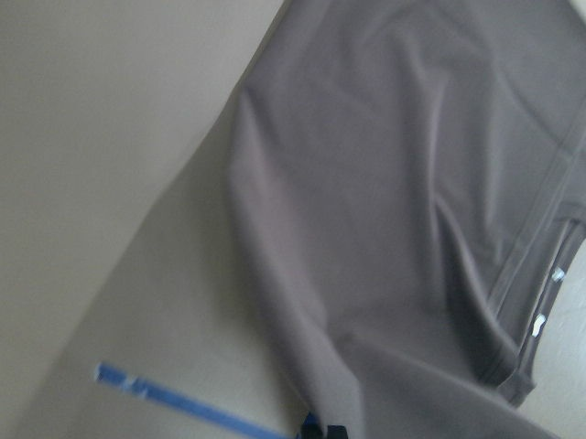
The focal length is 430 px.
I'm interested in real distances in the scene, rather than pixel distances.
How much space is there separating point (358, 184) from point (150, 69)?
0.17 m

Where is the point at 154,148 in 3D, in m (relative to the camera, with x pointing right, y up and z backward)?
(-0.088, 0.047, -0.270)

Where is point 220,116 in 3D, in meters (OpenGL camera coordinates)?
(-0.049, 0.070, -0.284)

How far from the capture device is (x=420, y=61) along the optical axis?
1.122 feet

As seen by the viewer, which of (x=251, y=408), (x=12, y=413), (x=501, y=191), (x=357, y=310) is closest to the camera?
(x=12, y=413)

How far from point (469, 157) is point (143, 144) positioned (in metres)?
0.27

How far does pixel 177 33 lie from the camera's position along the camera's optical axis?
0.27 m

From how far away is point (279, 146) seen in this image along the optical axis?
0.30 metres

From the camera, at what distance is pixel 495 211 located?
1.268 ft

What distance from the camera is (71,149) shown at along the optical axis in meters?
0.25

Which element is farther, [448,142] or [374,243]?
[448,142]

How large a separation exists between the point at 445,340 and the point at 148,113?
0.30 meters

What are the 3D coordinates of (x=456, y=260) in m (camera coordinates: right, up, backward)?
(0.140, -0.033, -0.366)

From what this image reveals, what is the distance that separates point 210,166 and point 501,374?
32.0 cm

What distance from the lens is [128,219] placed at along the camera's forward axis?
10.51 inches

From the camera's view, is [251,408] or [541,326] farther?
[541,326]

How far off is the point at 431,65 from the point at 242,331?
0.26 metres

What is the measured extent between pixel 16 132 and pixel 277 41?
6.80 inches

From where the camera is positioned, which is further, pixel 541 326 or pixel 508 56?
pixel 541 326

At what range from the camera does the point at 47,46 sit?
0.796 feet

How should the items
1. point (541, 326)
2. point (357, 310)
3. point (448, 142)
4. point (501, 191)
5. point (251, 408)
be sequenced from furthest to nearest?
point (541, 326), point (501, 191), point (448, 142), point (357, 310), point (251, 408)

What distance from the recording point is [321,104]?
1.028ft

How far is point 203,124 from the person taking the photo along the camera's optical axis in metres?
0.28
